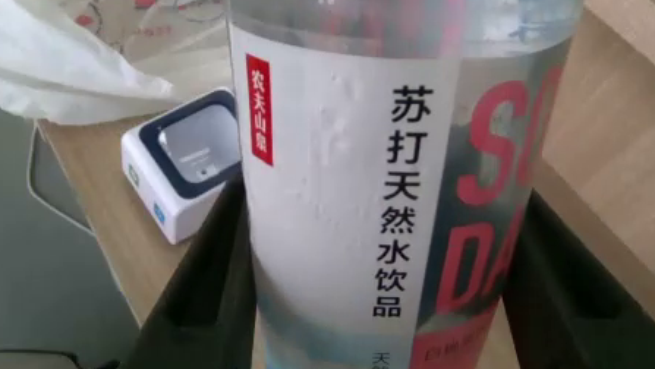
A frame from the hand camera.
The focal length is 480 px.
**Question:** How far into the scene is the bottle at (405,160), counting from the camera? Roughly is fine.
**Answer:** Close to 0.07 m.

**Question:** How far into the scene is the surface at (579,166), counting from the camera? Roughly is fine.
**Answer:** Close to 0.54 m.

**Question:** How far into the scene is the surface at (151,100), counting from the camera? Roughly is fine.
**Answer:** Close to 0.48 m.

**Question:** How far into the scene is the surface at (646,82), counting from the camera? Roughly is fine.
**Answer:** Close to 0.45 m.

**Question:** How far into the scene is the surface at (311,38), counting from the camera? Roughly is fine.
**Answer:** Close to 0.07 m.

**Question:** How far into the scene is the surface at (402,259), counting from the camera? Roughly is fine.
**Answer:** Close to 0.08 m.

